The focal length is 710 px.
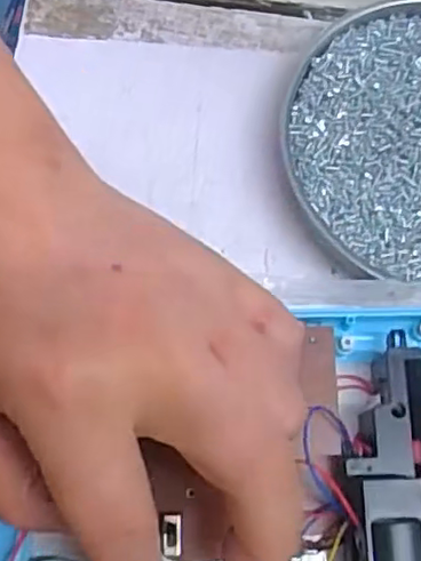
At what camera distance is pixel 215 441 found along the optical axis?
173 millimetres

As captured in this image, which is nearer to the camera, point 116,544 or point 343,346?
point 116,544

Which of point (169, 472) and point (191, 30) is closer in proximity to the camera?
point (169, 472)

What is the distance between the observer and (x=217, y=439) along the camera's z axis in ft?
0.567

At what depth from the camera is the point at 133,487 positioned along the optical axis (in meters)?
0.183

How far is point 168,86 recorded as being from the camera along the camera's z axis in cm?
32.1

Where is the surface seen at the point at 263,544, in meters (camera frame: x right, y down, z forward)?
(0.014, 0.066, 0.179)

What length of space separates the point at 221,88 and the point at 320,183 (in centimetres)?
6.8

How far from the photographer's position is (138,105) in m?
0.319

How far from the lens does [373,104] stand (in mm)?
299

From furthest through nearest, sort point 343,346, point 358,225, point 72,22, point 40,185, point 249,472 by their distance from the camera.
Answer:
point 72,22
point 358,225
point 343,346
point 40,185
point 249,472

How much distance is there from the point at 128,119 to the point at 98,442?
179 mm

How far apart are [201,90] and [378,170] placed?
3.46 inches

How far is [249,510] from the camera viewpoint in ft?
0.574

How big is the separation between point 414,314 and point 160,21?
184 mm

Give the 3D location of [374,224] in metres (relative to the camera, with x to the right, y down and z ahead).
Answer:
(0.068, -0.023, 0.288)

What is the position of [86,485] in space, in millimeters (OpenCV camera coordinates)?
(-30, 50, 180)

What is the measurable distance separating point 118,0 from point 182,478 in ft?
0.721

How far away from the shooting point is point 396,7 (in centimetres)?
30.3

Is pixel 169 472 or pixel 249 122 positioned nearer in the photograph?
pixel 169 472

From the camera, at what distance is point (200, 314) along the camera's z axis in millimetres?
194

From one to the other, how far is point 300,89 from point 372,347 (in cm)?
11.8

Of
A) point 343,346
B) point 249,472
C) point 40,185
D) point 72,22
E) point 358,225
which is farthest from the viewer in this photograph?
point 72,22
